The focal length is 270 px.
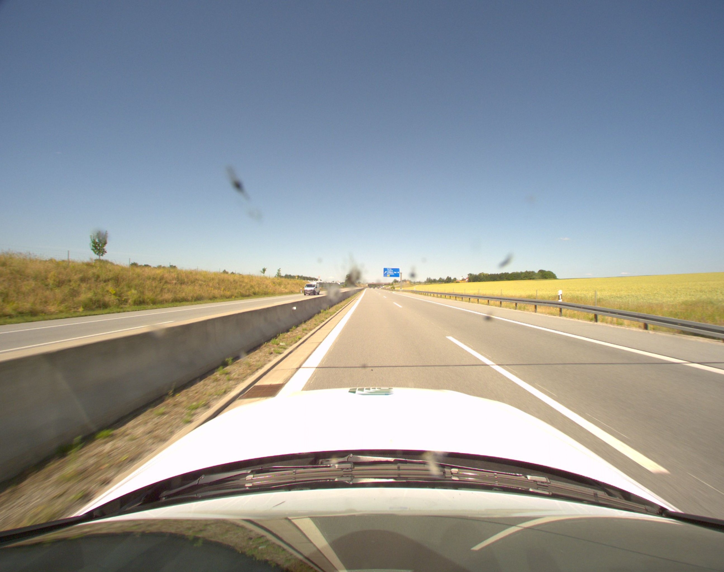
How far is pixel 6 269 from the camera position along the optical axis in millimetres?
16286

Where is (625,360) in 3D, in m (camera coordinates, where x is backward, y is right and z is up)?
(-5.34, 5.10, -1.48)

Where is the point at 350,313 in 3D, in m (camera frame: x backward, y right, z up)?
(-15.41, -0.97, -1.65)

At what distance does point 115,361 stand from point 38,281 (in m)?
22.7

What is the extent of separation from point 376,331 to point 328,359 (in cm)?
345

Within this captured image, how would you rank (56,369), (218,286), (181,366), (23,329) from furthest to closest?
(218,286), (23,329), (181,366), (56,369)

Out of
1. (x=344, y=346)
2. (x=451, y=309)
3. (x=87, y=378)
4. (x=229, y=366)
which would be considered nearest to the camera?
(x=87, y=378)

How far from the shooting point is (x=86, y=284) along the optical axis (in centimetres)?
1993

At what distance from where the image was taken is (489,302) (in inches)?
940

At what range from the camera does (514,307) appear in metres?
19.7

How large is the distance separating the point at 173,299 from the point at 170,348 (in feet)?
87.1

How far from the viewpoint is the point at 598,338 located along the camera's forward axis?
7.49 metres

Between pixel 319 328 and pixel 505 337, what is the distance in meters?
6.28

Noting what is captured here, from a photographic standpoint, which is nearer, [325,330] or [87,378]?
[87,378]

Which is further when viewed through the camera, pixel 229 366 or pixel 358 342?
pixel 358 342

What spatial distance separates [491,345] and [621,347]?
2.93 meters

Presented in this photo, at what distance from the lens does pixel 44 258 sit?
19.1 meters

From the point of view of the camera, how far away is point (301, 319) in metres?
11.1

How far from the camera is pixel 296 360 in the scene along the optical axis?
5745 millimetres

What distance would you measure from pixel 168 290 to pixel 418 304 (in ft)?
79.1

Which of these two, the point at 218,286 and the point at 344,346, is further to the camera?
the point at 218,286

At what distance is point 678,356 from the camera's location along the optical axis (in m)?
5.60

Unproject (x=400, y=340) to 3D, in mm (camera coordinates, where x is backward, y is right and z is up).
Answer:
(-7539, 916, -1552)
